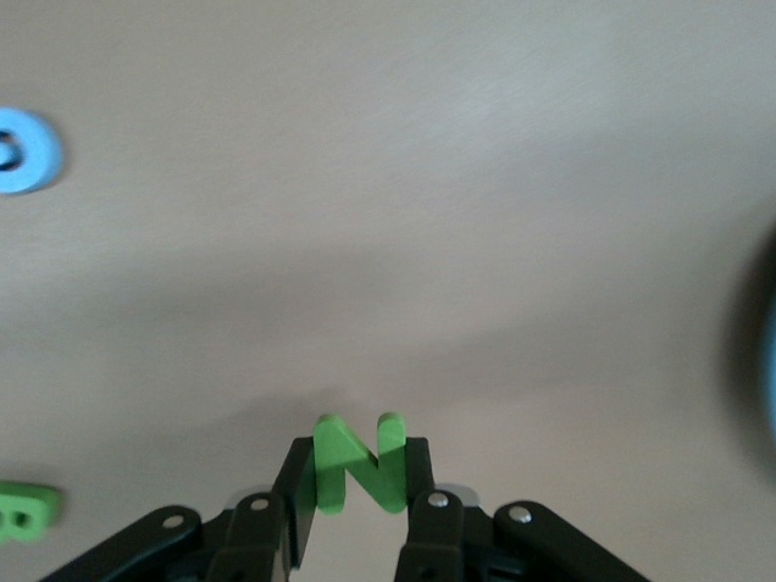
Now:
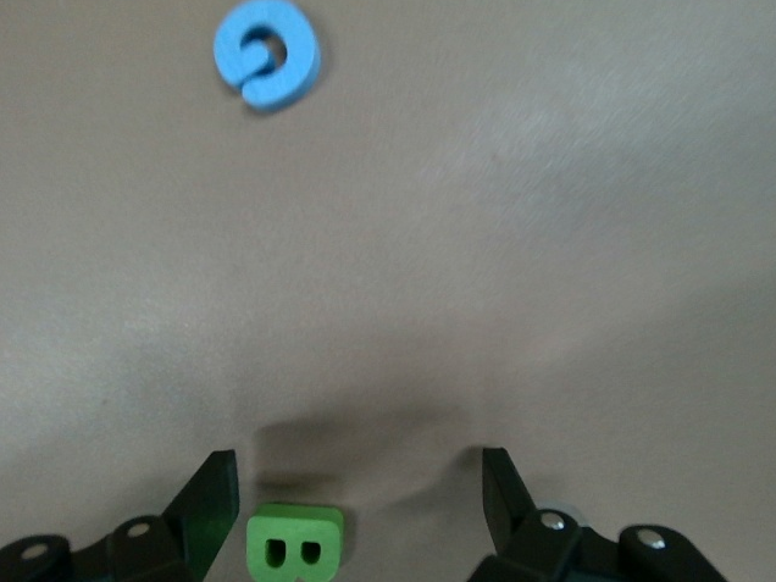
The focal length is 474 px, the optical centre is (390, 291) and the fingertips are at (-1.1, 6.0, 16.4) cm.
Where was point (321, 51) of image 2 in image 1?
[63, 154]
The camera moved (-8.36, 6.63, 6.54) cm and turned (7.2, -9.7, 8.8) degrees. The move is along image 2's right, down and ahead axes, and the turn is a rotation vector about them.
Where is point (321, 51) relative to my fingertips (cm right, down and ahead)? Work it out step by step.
Match in image 1: (63, 154)
Lens distortion: small
Without the rotation = (63, 154) rotated by (-7.2, 9.7, -8.8) degrees = (165, 266)
Disparity in y = 266 - 51 = 215 px
Pixels from centre = 266 - 291 = -25 px
Depth = (focal length * move down - pixels from centre * move ahead) / disparity = (474 * 6.63 - (-25) * 6.54) / 215 = (3142.62 - (-163.5)) / 215 = 3306.12 / 215 = 15.4 cm
Right of the camera = (x - centre x) * depth / focal length = (321 - 390) * 15.4 / 474 = -2.2 cm
Down from the camera = (y - centre y) * depth / focal length = (51 - 291) * 15.4 / 474 = -7.8 cm
Offset = (right, down, depth) - fingertips = (-2.2, -7.8, 15.4) - (-1.1, 6.0, 16.4) = (-1.1, -13.8, -1.0) cm
Would closing now pinch that exact spot? no
